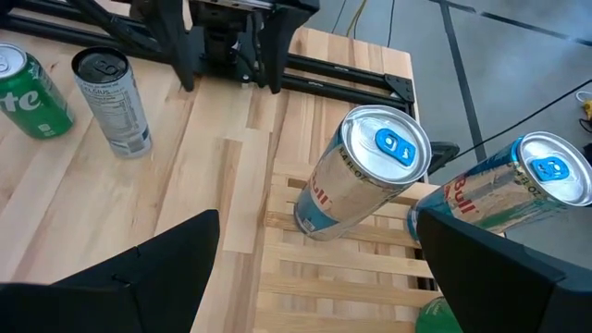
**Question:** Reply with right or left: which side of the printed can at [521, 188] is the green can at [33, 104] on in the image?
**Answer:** Left.

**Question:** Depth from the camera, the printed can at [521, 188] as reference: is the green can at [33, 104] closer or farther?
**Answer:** Farther.

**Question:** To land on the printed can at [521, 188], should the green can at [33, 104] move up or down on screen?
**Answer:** Down.

